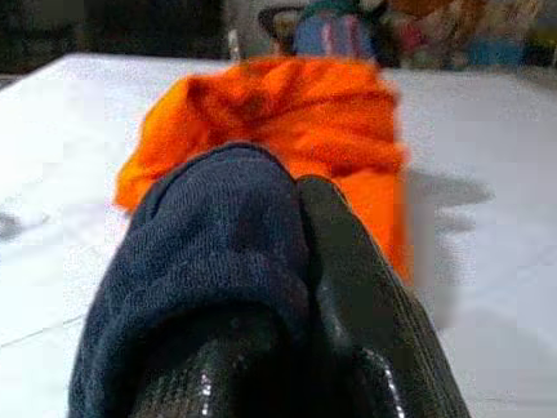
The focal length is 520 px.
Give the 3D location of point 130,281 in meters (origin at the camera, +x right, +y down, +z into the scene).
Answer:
(-0.019, 0.009, 0.065)

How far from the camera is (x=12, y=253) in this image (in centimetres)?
30.5

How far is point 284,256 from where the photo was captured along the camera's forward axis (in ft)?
0.224

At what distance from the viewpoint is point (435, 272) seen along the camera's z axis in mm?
323

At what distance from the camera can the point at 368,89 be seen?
0.377 m

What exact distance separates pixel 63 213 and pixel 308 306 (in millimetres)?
323

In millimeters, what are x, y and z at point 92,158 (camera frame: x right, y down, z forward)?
(-165, -45, 446)

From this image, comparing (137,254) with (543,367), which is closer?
(137,254)

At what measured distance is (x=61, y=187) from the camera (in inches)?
15.28

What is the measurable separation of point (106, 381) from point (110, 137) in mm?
469

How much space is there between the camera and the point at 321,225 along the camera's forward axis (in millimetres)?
81

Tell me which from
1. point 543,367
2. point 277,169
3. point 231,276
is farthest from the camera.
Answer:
point 543,367

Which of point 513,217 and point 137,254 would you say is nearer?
point 137,254

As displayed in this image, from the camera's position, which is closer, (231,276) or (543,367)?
(231,276)

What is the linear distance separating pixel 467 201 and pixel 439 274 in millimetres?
114

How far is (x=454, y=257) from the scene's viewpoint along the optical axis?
0.340 meters

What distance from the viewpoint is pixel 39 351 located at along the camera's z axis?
0.239 m

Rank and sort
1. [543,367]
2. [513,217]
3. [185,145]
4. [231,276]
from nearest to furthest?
[231,276] → [543,367] → [185,145] → [513,217]

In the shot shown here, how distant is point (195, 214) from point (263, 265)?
0.012m

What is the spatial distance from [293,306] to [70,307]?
0.237 meters

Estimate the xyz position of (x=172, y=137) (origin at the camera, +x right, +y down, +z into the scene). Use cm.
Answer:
(-6.6, -4.4, 31.5)

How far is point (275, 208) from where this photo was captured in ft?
0.237
